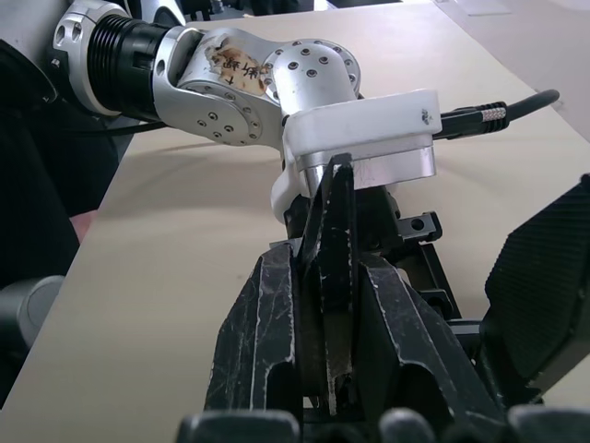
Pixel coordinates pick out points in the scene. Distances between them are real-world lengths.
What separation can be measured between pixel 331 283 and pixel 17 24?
227mm

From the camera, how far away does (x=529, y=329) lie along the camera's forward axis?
7.5 cm

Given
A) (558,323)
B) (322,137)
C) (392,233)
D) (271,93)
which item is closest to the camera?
(558,323)

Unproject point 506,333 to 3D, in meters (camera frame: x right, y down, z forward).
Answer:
(0.050, 0.028, 0.085)

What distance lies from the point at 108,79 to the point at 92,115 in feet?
0.12

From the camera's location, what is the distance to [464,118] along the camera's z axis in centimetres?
12.0

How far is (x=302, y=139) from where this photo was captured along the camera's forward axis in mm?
103

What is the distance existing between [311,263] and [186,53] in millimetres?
172

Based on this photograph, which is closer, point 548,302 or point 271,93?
point 548,302

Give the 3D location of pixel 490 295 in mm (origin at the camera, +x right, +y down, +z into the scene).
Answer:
(48, 20, 89)

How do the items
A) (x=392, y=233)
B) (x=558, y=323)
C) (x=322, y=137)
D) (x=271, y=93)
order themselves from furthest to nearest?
(x=271, y=93) → (x=392, y=233) → (x=322, y=137) → (x=558, y=323)

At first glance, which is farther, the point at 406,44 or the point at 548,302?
the point at 406,44

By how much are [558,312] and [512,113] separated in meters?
0.09

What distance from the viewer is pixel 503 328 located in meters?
0.09

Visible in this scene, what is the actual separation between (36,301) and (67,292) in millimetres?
110

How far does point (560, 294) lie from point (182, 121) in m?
0.20

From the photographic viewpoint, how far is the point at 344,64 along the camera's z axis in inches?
7.52

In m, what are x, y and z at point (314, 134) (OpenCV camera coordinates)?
(0.005, -0.023, 0.102)

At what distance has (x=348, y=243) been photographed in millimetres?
73

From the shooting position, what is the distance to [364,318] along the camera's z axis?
0.07 metres

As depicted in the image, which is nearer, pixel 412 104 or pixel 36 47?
pixel 412 104

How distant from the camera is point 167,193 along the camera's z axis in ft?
0.85

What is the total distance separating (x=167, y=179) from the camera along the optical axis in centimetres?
26.9
